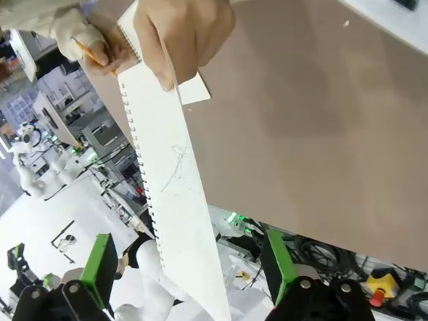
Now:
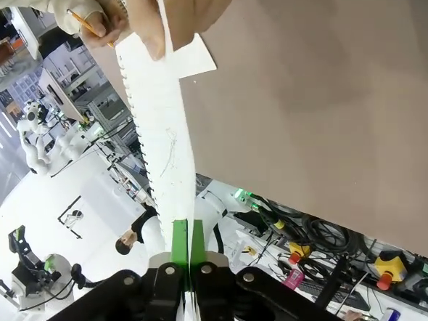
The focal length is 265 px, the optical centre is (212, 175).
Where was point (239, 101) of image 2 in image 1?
[232, 129]
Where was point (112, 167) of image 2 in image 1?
[106, 193]
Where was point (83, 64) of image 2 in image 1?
[78, 89]
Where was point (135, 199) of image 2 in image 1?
[128, 225]
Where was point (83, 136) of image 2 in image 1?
[77, 161]
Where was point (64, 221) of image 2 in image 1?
[58, 245]
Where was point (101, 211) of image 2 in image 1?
[94, 236]
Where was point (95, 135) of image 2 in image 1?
[89, 160]
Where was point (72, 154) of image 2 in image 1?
[66, 178]
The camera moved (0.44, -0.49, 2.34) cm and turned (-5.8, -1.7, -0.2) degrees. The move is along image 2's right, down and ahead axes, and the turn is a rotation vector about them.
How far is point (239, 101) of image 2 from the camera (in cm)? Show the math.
In image 1: (232, 129)
Lens distortion: small
With the camera's turn undone = (232, 129) rotated by (5.8, 1.7, 0.2) degrees = (241, 101)
Disparity in x = 241 − 239 = 2 px, too small to triangulate
Depth by eye ≈ 39.6 cm
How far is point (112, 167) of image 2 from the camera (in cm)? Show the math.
In image 1: (106, 193)
Lens distortion: too large to triangulate
Depth by eye ≈ 264.5 cm
